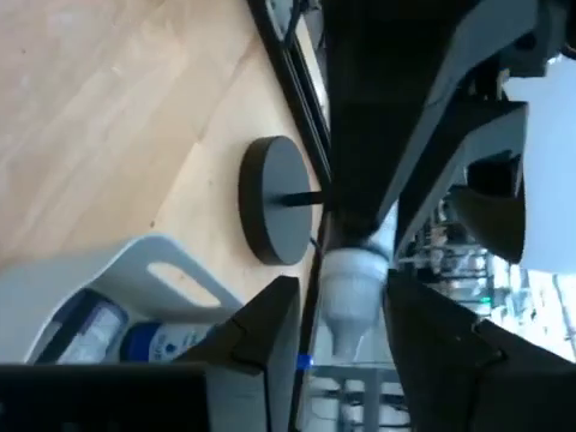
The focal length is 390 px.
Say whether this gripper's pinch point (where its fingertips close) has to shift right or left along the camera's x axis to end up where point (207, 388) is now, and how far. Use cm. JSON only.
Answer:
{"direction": "left", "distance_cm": 2.3}

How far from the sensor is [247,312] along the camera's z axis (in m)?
0.078

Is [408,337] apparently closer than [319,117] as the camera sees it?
Yes

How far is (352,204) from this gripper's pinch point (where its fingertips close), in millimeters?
26

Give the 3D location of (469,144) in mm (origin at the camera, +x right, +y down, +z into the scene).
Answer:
(58, -23, 121)

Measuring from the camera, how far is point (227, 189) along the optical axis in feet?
1.222

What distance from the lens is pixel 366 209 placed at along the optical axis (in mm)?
92

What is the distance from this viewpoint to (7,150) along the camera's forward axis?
0.632ft

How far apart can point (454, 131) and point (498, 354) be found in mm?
79

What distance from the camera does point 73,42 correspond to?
0.230 m

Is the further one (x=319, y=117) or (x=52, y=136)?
(x=319, y=117)

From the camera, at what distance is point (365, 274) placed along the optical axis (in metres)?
0.091

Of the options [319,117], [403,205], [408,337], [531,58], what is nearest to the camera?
[408,337]

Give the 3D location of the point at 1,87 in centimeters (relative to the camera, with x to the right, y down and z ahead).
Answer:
(-13.8, -6.2, 19.2)

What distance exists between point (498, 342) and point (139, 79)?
0.920ft

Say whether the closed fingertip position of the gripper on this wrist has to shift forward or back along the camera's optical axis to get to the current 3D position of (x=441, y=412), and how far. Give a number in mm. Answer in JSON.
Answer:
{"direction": "back", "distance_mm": 38}

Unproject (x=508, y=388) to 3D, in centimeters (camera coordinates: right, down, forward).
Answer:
(3.0, 2.3, 5.0)

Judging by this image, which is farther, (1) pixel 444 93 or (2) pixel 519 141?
(2) pixel 519 141

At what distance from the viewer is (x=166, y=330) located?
221 millimetres

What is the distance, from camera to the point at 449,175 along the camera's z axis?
11.8cm

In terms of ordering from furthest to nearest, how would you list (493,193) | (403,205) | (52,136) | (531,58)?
(52,136) → (493,193) → (531,58) → (403,205)

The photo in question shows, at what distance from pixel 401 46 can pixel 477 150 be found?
0.052 m

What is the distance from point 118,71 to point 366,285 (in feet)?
0.790

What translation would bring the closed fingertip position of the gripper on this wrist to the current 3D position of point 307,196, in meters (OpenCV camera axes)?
(0.007, -0.041, 0.323)

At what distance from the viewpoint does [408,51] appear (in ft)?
0.304

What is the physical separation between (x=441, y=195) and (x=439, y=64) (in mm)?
42

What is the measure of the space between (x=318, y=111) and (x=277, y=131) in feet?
0.349
